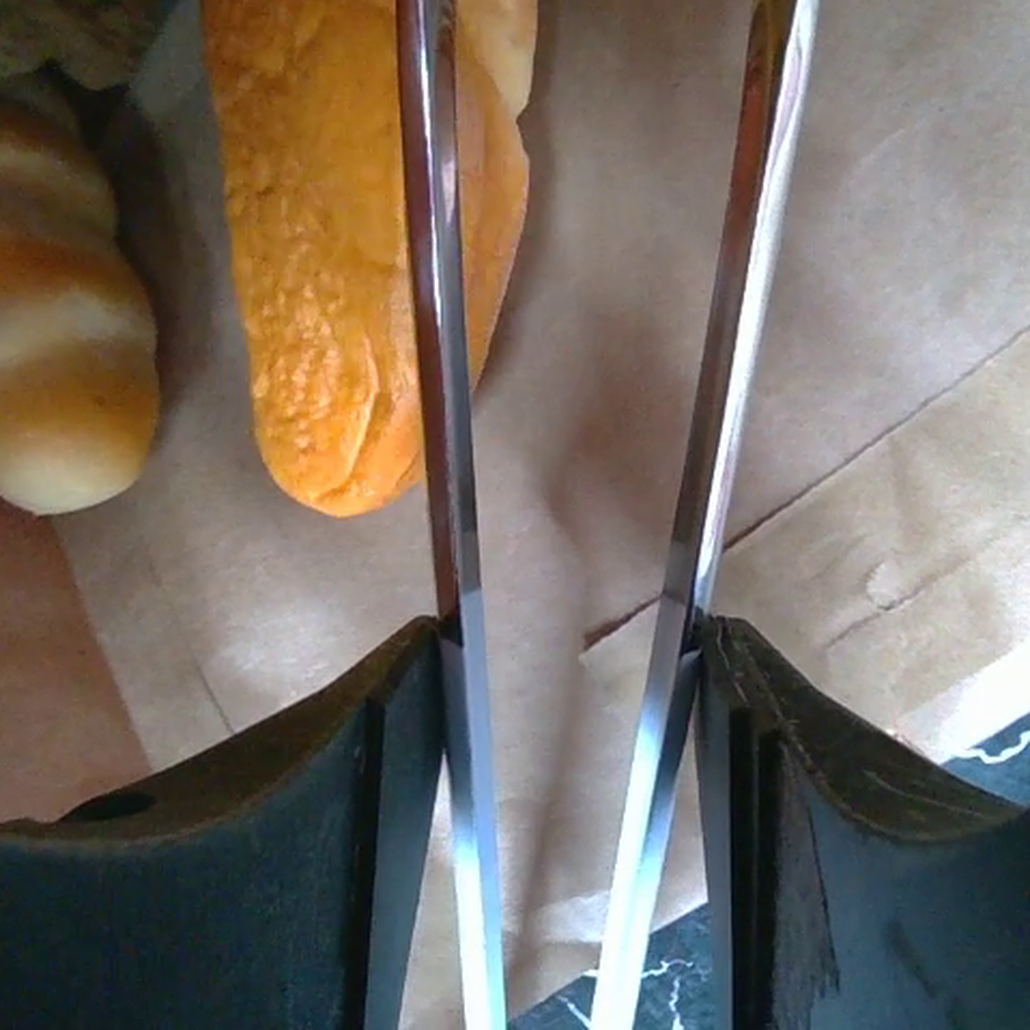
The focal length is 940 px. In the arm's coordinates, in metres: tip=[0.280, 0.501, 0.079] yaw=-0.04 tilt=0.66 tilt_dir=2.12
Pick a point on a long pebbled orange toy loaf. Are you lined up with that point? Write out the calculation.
Long pebbled orange toy loaf: at (297, 52)
Going straight down, the gripper lands at: (681, 527)
Gap right in the picture ≈ -0.051 m
Gap up in the picture ≈ 0.086 m
Picture right, in the arm's axes = (cos(yaw), sin(yaw)) = (cos(-0.04), sin(-0.04)) = (0.999, -0.040)
Picture up, in the arm's axes = (-sin(yaw), cos(yaw)) = (0.040, 0.999)
Move = gap right * picture right + gap up * picture up = -0.051 * (0.999, -0.040) + 0.086 * (0.040, 0.999) = (-0.048, 0.088) m
Goal = tip + move = (0.280, 0.501) + (-0.048, 0.088) = (0.232, 0.589) m
Distance to move = sqrt((-0.048)^2 + 0.088^2) = 0.100 m
Lined up (within 0.02 m)? 0.100 >= 0.02, so no
